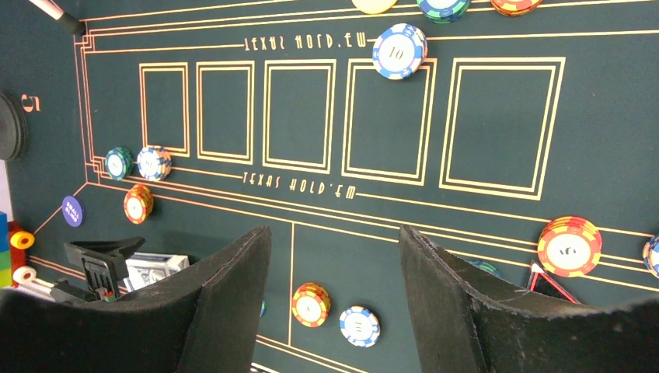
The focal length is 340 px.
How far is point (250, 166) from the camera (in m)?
0.369
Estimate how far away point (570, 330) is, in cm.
4.4
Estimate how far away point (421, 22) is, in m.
0.277
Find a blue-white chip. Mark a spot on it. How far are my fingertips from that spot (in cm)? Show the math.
Where the fingertips would meet: at (331, 250), depth ≈ 14.8 cm
Blue-white chip: at (399, 48), depth ≈ 26.6 cm
Forward = object depth − fingertip depth = 26.6 − 14.8 = 11.8 cm
Right of the fingertips ≈ 5.2 cm
Down from the fingertips ≈ -13.9 cm
Distance = √(forward² + right² + down²) = √(11.8² + 5.2² + (-13.9)²) = 19.0 cm
